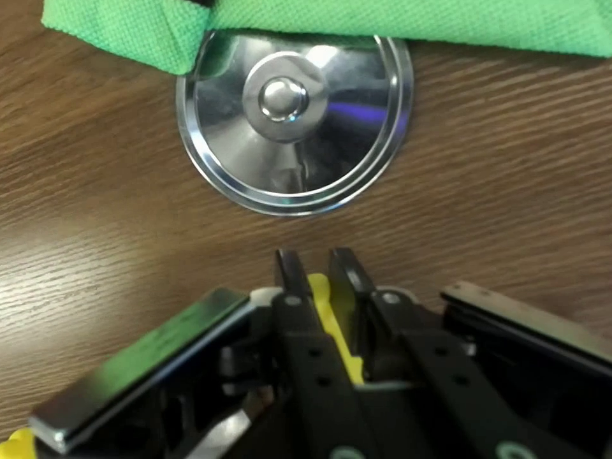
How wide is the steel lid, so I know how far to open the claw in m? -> 0.096 metres.
